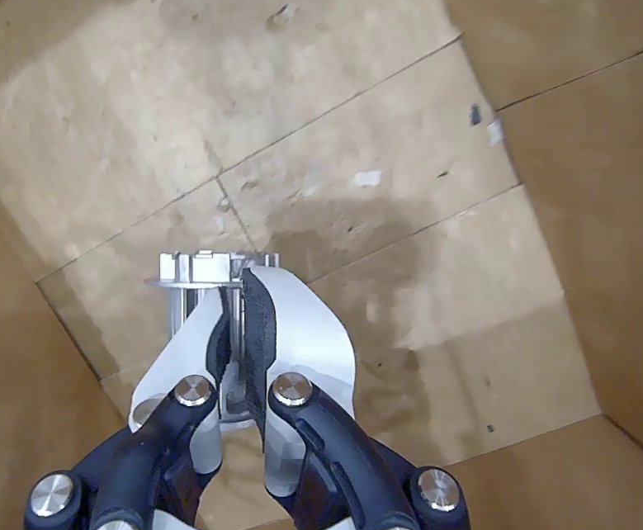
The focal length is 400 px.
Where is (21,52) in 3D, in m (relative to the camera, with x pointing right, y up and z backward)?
(-0.134, 0.095, -0.164)

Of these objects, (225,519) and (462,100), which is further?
(225,519)

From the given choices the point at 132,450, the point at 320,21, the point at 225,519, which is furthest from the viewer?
the point at 225,519

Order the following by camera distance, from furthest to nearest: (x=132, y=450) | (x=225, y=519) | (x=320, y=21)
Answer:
(x=225, y=519) → (x=320, y=21) → (x=132, y=450)

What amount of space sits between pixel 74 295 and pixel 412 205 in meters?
0.168

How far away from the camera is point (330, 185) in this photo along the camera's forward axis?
0.175m

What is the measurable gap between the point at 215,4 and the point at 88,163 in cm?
8.9

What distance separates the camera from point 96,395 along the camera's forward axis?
0.191 m

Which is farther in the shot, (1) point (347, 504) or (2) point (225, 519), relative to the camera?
(2) point (225, 519)

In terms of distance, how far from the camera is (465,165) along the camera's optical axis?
0.173 m

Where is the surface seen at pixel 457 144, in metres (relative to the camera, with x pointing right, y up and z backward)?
(0.055, 0.049, -0.171)

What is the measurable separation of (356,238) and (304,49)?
81 mm

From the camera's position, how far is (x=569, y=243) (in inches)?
6.18

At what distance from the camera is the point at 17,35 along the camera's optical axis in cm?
16.2

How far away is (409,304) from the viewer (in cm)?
18.6

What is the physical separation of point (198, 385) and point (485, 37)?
0.148 metres

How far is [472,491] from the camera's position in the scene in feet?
0.597

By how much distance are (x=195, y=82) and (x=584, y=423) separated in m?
0.236

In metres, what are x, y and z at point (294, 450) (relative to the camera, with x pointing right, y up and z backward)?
(-0.006, -0.039, -0.081)

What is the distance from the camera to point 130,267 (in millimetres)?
185

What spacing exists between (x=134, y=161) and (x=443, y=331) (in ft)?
0.528

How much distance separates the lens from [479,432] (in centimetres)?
19.8
